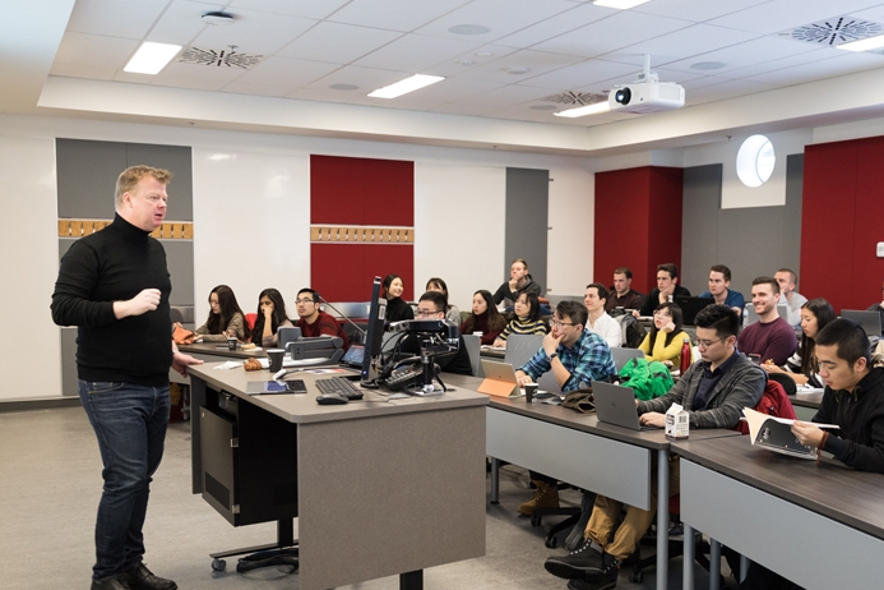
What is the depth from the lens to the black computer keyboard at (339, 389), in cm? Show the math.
Edges: (315, 382), (363, 393)
Actual size across the line of sight ≈ 18.8 cm
Size in the image = √((363 - 315)² + (393 - 382)²) = 49 px
Focal length ≈ 870 px
Depth = focal length × actual size / size in the image = 870 × 18.8 / 49 = 333.8 cm
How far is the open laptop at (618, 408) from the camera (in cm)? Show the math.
Edges: (595, 411), (640, 411)
Actual size across the line of sight ≈ 20.7 cm
Size in the image = 640 - 595 = 45 px
Depth = focal length × actual size / size in the image = 870 × 20.7 / 45 = 400.2 cm
